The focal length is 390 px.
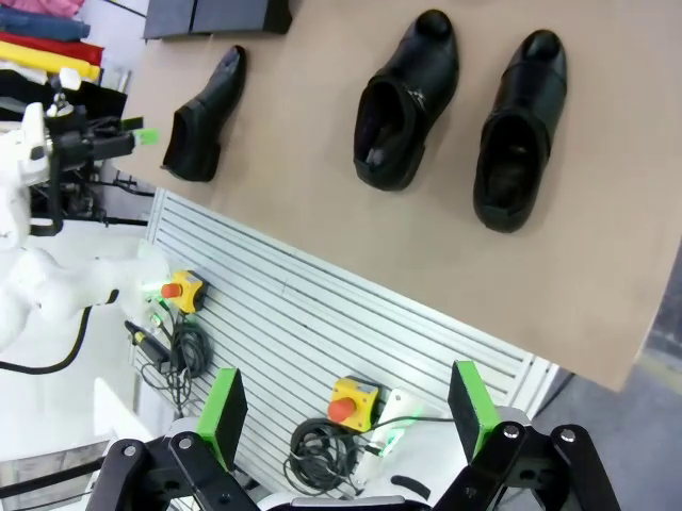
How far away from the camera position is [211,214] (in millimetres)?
895

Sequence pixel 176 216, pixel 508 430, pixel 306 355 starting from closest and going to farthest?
pixel 508 430 → pixel 306 355 → pixel 176 216

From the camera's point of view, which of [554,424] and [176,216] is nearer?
[176,216]

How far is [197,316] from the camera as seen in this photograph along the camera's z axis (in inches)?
36.52

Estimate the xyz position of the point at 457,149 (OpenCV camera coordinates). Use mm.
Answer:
(153, -150, 479)

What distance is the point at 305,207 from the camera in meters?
0.596

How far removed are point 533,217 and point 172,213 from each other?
2.895ft

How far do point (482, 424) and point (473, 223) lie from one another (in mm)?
410

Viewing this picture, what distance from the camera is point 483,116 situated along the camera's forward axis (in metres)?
0.459

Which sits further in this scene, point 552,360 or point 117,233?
point 117,233

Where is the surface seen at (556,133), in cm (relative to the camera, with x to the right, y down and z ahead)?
(27.0, -16.3, 41.4)

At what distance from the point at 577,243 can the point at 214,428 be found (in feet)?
1.477

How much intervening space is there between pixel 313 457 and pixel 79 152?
687 mm

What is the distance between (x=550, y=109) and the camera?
364 mm

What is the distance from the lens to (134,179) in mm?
2250

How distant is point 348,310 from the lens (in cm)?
71.5

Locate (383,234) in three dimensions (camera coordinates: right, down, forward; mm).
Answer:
(59, -40, 535)

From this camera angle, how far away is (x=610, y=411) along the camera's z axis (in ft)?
3.494

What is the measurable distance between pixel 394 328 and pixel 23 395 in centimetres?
167.1

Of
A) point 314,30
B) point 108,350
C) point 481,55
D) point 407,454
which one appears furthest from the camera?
point 108,350

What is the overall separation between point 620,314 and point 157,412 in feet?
5.100

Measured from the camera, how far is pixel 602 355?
392 millimetres

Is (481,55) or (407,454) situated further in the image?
(407,454)
